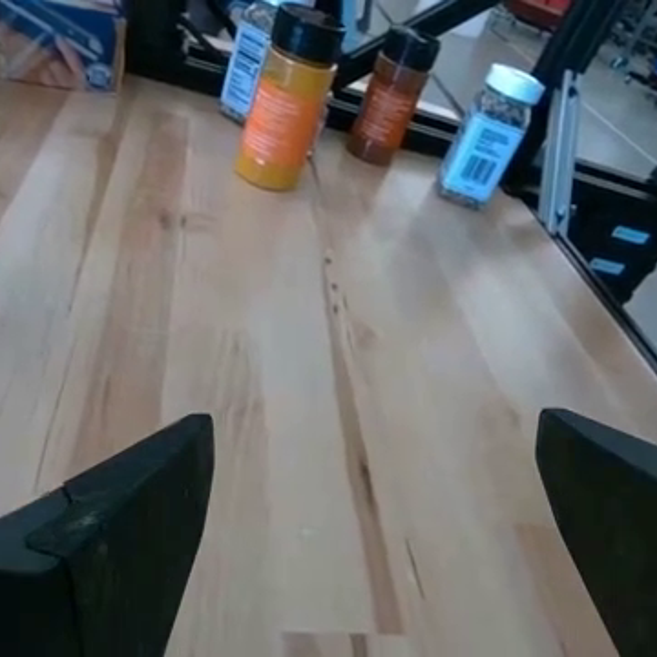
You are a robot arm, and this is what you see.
Compared with the spot now at the image centre, does the white-capped jar at x=482, y=137 slip out of the picture earlier or later when the camera turns left?

earlier

To approach the orange jar at x=281, y=101 from the side facing the white-capped jar at x=482, y=137, do I come in from the left or right, in the camera view?

right

If the brown jar at x=391, y=97 and the orange jar at x=281, y=101 are sorted by x with reverse=True, which ends up last, the orange jar at x=281, y=101 or the brown jar at x=391, y=97?

the orange jar

